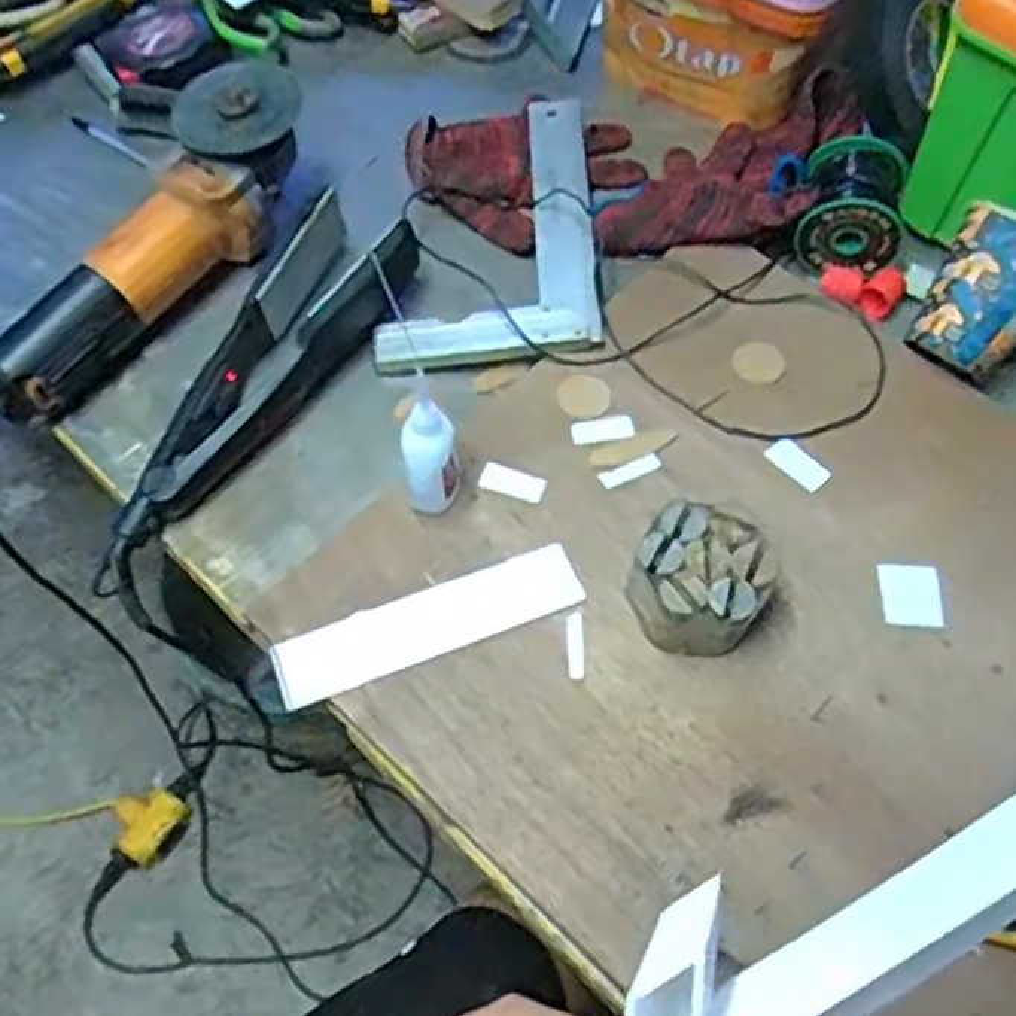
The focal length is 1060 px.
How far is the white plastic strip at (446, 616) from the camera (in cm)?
59.5
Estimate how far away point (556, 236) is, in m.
0.743
